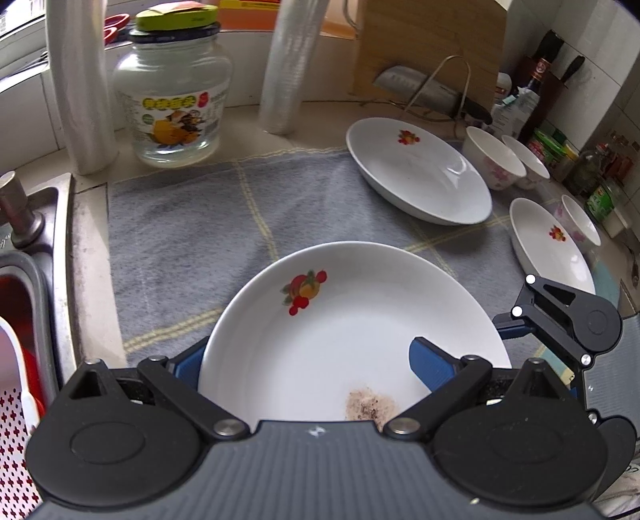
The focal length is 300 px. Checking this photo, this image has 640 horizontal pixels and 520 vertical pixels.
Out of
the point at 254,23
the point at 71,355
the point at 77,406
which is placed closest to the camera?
the point at 77,406

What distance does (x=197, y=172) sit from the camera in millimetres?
249

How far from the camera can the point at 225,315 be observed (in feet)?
0.418

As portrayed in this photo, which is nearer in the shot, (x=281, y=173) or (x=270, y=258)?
(x=270, y=258)

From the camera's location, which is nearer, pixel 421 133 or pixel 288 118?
pixel 288 118

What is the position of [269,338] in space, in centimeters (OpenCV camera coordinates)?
(-2.4, 3.5, 14.7)

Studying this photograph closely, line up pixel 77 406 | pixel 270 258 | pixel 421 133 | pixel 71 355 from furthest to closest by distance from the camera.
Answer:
pixel 421 133, pixel 270 258, pixel 71 355, pixel 77 406

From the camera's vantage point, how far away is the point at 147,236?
19.9cm

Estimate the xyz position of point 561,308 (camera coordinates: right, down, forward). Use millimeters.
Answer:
(162, 26, 147)

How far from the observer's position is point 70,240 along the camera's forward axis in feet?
0.592

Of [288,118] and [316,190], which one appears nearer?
[316,190]

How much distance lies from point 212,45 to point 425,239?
10.56 inches

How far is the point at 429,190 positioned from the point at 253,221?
0.680 ft

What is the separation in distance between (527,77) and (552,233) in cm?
43.1

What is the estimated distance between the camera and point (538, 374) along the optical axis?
0.251 feet

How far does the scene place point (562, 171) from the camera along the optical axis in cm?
53.7

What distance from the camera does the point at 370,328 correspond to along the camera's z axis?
170mm

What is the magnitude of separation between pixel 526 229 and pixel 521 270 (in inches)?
3.28

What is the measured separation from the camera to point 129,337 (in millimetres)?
158

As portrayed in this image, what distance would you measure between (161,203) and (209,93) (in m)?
0.102

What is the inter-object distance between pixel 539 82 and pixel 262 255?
71.9 centimetres

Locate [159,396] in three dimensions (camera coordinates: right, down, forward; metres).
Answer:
(-0.048, 0.038, 0.075)

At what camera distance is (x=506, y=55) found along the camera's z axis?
45.4 centimetres
